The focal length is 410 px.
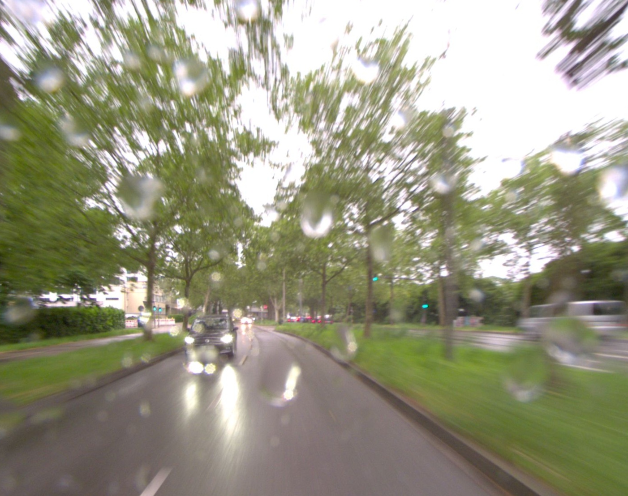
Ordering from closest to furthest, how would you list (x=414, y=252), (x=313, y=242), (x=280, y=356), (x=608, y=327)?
(x=280, y=356) → (x=608, y=327) → (x=313, y=242) → (x=414, y=252)

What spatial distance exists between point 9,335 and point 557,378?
26642 mm

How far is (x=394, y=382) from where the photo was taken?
7.42m

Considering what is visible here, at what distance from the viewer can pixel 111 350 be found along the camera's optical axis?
51.2 ft

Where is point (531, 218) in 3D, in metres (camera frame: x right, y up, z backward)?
(14.07, 1.70, -28.32)

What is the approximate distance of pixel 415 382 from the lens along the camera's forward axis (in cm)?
733

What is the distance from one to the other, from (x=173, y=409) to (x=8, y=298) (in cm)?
2085

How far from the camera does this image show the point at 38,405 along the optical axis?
6680 mm

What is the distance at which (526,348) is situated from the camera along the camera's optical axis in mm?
9938

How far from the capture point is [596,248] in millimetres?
27411

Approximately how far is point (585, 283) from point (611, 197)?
967 centimetres

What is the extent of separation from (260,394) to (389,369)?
9.76 ft

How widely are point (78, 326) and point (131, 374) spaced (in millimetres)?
24046

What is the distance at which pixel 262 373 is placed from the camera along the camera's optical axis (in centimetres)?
1087

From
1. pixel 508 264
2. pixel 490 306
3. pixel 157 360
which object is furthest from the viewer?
pixel 490 306

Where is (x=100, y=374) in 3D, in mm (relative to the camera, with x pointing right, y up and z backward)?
(-5729, -3341, -10174)

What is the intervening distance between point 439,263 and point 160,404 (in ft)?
130

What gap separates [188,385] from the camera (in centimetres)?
936

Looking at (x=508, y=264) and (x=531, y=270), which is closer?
(x=531, y=270)

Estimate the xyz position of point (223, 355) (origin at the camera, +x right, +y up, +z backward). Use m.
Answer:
(-3.31, -3.88, -14.17)

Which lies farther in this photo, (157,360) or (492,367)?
(157,360)

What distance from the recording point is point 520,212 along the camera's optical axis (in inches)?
1124

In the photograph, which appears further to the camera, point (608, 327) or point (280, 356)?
point (608, 327)
